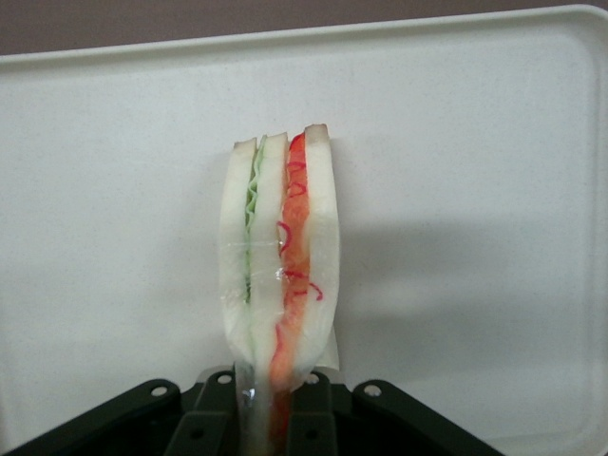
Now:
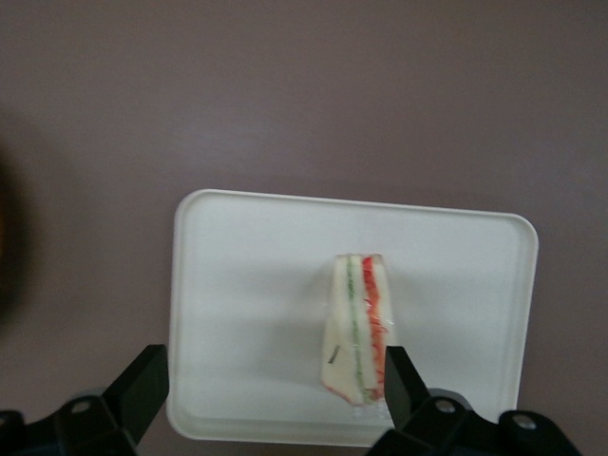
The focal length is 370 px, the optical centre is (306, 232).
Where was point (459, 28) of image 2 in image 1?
out of view
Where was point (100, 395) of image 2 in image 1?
on the gripper
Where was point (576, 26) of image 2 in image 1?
out of view
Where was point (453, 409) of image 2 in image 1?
on the gripper
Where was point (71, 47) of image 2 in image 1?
out of view
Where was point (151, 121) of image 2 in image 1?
out of view
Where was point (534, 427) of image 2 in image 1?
on the gripper
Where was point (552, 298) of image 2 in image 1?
out of view
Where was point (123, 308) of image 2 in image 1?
out of view
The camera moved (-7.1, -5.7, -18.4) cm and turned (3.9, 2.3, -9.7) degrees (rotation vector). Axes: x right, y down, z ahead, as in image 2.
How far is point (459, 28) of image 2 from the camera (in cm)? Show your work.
In image 1: out of view, so can't triangulate
Depth by eye ≈ 37.5 cm
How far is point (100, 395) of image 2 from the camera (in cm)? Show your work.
In image 1: it moves with the camera, so can't triangulate
Depth by eye ≈ 11.0 cm
